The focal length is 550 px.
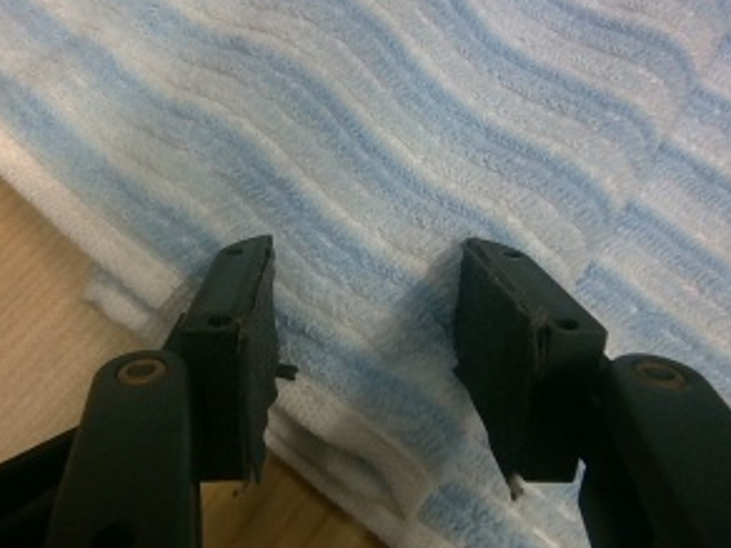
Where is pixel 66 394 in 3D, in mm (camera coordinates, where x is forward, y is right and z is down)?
(105, -61, 24)

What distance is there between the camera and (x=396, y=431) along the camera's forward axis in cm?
9.9

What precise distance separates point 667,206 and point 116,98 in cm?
12.4

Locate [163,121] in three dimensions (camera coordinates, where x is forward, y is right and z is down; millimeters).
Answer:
(119, -46, -35)

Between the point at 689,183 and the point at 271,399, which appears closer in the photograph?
the point at 271,399

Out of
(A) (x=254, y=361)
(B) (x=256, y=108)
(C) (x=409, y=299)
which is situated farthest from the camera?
(B) (x=256, y=108)

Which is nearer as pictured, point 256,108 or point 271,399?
point 271,399

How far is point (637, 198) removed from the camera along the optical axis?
0.379 feet

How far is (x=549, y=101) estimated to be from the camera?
0.12m

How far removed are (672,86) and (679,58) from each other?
0.01 metres

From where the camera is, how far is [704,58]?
143 mm

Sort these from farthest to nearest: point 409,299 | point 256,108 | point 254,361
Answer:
point 256,108, point 409,299, point 254,361

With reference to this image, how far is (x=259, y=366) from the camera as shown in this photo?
79 millimetres

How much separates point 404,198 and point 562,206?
3.1 centimetres

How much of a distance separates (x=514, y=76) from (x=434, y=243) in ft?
0.15

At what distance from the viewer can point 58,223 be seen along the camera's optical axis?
0.362 feet

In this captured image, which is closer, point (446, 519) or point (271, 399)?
point (271, 399)

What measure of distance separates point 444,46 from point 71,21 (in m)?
0.09

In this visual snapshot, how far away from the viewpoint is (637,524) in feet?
0.21

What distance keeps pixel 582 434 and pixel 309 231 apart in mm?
55

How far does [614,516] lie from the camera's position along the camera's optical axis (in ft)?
0.23

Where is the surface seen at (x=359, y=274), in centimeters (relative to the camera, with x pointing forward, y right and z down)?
(9.9, -0.1, 0.0)

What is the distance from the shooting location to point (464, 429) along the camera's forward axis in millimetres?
96
